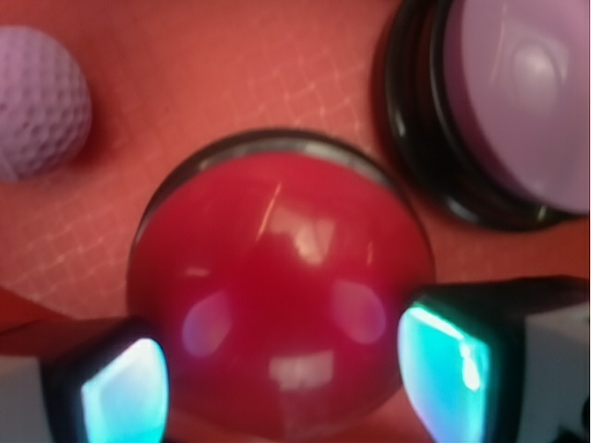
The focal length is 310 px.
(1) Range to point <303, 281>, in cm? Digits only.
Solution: 6.0
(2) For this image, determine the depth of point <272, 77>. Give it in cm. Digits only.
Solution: 8.8
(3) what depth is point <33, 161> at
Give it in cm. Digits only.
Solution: 6.7
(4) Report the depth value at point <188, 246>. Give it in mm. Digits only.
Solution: 61
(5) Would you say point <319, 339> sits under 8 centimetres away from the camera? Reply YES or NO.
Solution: YES.
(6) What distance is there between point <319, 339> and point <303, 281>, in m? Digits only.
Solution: 0.013
